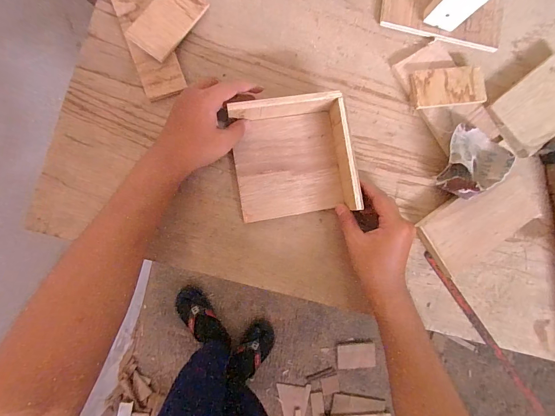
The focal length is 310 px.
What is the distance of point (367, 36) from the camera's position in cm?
42.0

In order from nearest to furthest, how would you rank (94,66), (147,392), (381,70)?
(94,66), (381,70), (147,392)

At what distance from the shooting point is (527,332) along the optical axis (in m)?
0.430

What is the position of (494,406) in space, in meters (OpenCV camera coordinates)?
(0.821, 0.754, 1.172)

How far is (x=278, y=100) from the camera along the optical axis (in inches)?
13.92

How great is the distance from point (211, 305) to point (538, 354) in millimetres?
882

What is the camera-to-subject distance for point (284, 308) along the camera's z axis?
3.672 ft

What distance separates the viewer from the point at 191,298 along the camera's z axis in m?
1.079

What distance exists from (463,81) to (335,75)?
17.5 cm

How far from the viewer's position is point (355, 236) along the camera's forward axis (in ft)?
1.185

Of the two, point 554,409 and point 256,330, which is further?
point 554,409

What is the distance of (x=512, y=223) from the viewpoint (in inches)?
16.59

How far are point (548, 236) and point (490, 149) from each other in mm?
153

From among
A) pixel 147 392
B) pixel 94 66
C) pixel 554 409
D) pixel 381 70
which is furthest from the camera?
pixel 554 409

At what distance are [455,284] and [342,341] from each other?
0.805 m

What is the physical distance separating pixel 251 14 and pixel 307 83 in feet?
0.378

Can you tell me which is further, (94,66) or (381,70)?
(381,70)

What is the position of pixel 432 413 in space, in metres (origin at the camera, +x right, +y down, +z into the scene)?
(0.156, 0.206, 0.310)

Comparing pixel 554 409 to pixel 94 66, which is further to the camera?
pixel 554 409

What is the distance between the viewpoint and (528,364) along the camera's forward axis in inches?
48.37

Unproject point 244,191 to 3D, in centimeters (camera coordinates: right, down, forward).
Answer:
(-4.1, -2.1, 38.2)

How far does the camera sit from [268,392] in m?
1.080

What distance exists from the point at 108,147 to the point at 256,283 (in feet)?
0.795
